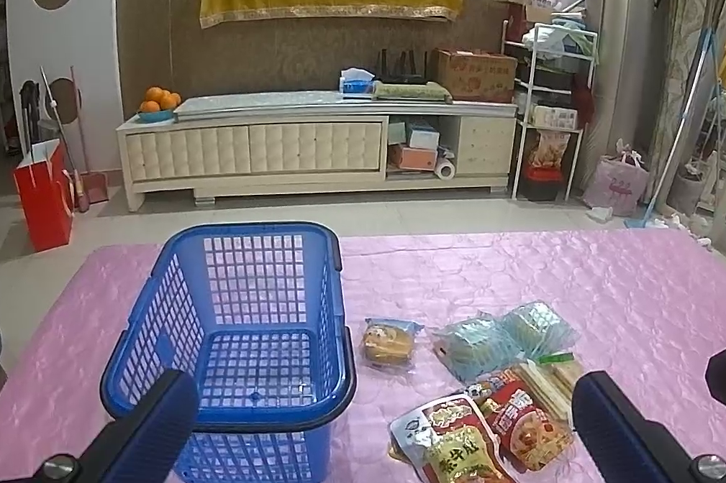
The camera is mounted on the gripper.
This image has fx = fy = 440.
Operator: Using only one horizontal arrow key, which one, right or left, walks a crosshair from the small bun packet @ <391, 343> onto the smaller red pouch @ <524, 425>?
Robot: Right
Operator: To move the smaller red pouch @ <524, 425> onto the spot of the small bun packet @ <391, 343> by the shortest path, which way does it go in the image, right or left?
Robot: Left
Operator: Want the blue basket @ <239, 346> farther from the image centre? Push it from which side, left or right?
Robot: Right
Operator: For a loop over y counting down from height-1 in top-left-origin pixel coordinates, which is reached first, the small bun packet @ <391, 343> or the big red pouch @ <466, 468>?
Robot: The big red pouch
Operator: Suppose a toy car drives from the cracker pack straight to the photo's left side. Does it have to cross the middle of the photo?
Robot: Yes
